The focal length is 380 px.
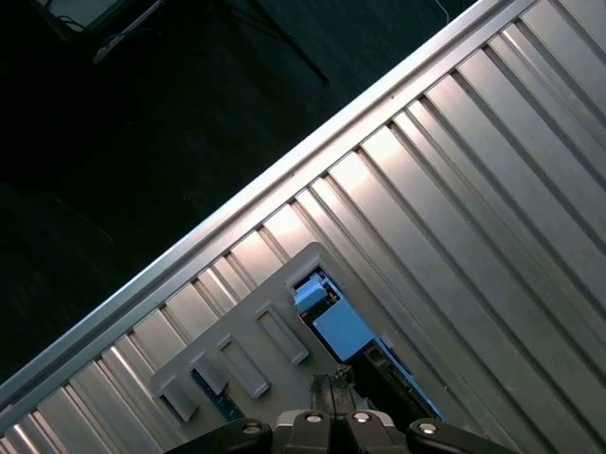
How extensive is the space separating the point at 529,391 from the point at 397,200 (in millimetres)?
213

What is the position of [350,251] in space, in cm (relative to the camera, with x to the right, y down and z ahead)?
(4.5, 1.9, 35.0)

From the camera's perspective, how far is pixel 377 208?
0.35m

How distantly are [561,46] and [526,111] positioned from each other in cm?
7.0

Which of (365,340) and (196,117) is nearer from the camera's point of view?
(365,340)

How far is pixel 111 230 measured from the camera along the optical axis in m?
1.17

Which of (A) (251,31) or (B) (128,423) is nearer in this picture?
(B) (128,423)

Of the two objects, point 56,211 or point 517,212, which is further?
point 56,211

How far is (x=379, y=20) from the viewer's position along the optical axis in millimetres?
1164

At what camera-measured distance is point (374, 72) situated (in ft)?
3.79

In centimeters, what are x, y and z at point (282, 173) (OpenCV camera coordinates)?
(-1.9, -5.4, 35.4)

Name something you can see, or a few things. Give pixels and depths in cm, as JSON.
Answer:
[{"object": "disk", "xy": [343, 329], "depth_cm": 19.7}]

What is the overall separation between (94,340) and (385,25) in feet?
3.92

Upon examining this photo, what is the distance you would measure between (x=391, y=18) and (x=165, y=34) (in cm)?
71.8

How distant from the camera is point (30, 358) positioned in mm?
1167

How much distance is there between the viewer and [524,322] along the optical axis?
0.34 meters

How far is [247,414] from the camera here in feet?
1.11

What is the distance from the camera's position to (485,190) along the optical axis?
13.71 inches
